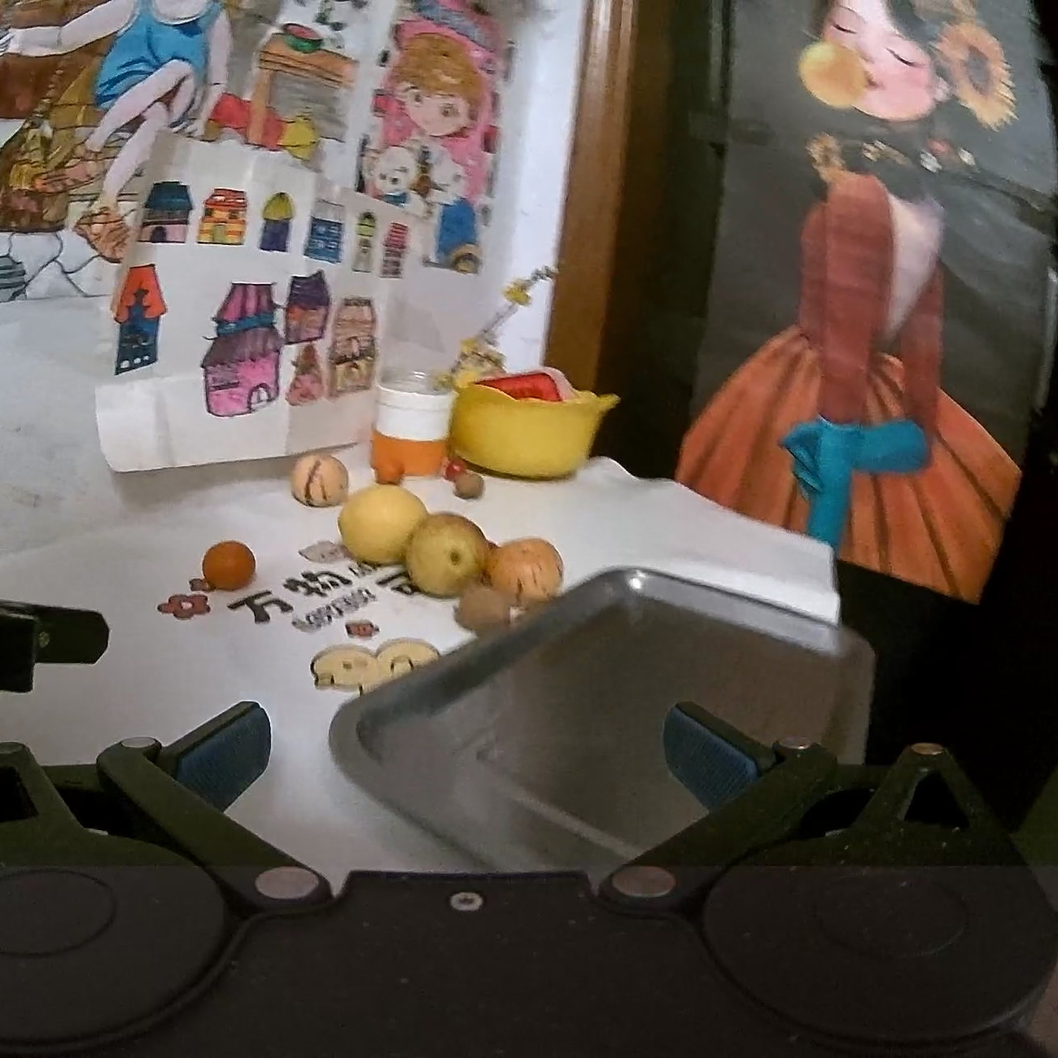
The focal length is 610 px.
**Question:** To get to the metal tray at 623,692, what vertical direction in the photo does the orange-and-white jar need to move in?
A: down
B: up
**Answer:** A

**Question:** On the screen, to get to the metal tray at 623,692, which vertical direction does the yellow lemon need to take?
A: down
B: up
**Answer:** A

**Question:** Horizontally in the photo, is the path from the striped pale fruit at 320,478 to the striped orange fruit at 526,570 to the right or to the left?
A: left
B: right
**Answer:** B

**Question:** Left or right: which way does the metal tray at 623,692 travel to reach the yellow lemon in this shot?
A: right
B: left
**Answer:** B

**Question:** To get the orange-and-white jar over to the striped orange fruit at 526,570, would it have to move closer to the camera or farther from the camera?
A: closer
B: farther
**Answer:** A

